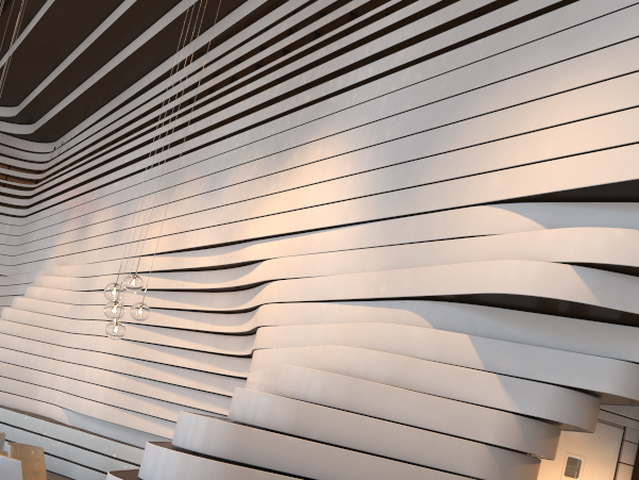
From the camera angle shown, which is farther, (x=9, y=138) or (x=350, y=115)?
(x=9, y=138)

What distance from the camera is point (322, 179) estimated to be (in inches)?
271

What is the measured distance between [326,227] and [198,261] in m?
2.47

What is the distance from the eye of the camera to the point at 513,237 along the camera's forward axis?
15.6 feet

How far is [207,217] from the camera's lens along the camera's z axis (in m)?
8.76

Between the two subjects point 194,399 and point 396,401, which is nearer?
point 396,401

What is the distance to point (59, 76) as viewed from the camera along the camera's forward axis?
14.2 m

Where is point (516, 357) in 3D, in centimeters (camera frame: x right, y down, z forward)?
(99, 58, 464)

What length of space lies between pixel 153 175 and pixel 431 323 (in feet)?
20.3

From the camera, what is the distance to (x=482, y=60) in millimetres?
5560

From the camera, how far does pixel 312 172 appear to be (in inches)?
279

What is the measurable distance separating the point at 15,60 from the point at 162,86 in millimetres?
3824

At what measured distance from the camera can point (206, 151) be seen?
9331 mm

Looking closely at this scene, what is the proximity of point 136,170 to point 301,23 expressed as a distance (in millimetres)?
3672

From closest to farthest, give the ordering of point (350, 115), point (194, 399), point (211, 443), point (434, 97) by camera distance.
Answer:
point (211, 443) → point (434, 97) → point (350, 115) → point (194, 399)

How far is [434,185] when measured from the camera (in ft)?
18.2

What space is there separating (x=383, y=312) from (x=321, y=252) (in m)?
1.17

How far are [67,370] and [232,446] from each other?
25.0ft

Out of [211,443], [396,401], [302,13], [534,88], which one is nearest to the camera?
[211,443]

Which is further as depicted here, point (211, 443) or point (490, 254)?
point (490, 254)

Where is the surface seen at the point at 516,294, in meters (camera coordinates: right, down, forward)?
(0.94, 0.26, 4.46)

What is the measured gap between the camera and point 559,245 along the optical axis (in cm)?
443

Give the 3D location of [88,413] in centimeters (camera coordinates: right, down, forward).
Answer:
(-255, 191, 1040)
